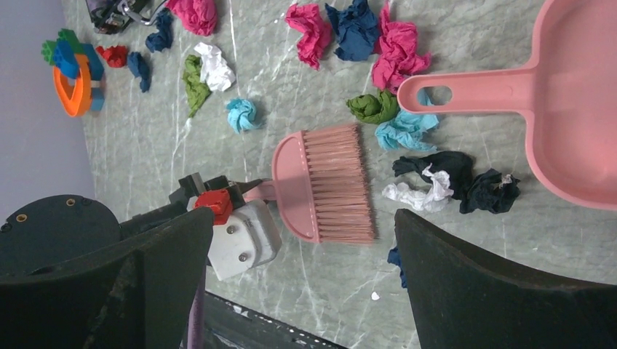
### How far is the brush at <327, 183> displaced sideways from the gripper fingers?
Right: 1.9 cm

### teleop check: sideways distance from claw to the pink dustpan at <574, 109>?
Right: 17.6 cm

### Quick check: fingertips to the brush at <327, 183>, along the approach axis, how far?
11.8 cm

